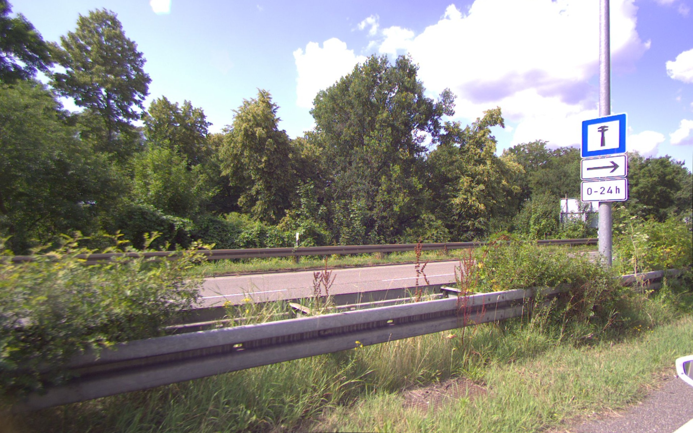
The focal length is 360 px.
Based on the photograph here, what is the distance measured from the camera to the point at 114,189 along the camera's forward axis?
13530 millimetres

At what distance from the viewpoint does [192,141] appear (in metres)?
41.3

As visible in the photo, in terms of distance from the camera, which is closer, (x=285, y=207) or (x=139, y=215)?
(x=139, y=215)

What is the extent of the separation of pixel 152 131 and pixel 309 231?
23592mm

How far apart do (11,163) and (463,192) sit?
1073 inches

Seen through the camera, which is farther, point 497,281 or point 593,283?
point 593,283

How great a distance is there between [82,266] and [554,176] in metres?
66.7

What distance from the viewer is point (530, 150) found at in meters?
71.5

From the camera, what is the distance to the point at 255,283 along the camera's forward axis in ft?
30.9

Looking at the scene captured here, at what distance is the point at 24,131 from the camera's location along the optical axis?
10.7m

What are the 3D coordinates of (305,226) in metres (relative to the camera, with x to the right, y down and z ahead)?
(-2.25, 0.36, 18.27)

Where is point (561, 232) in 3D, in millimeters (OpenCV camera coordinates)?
(15287, 904, 25557)

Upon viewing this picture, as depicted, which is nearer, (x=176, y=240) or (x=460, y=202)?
(x=176, y=240)

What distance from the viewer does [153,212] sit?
14.1 metres

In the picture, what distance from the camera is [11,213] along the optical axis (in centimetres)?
1204

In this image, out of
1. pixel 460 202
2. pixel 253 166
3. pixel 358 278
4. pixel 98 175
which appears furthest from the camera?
pixel 460 202

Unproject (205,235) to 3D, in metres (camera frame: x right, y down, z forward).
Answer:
(-6.45, 0.71, 15.99)

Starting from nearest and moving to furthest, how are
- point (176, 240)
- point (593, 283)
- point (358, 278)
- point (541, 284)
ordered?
point (541, 284) < point (593, 283) < point (358, 278) < point (176, 240)

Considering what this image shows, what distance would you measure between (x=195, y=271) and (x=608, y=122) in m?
11.0

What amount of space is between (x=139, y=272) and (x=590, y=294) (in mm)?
11402

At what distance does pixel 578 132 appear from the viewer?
5.90 m

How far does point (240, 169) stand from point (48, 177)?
18087mm

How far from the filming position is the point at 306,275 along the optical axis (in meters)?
10.9
